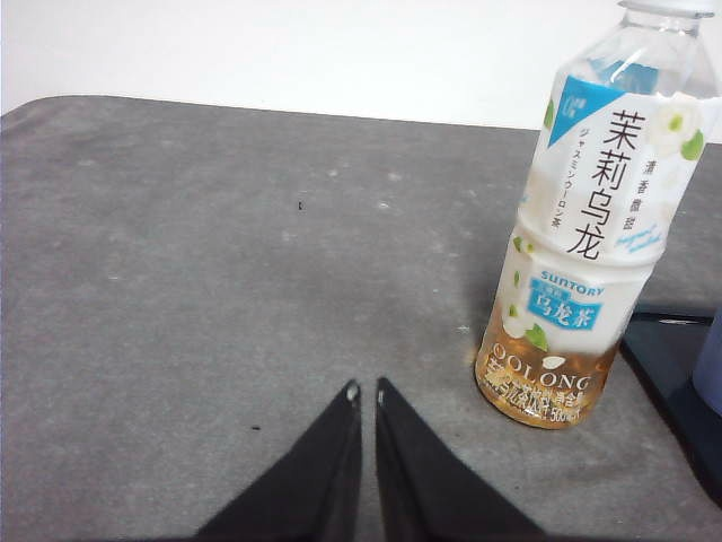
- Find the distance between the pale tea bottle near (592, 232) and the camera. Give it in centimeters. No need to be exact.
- Depth: 20 centimeters.
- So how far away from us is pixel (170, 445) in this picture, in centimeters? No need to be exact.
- That's 25 centimeters.
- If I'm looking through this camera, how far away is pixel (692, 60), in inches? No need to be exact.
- Depth: 7 inches.
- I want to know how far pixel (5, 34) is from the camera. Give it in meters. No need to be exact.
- Looks like 0.64 meters.
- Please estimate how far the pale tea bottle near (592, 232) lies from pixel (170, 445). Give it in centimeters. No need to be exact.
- Roughly 21 centimeters in a straight line.
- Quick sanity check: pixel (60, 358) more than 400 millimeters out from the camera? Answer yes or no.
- No.
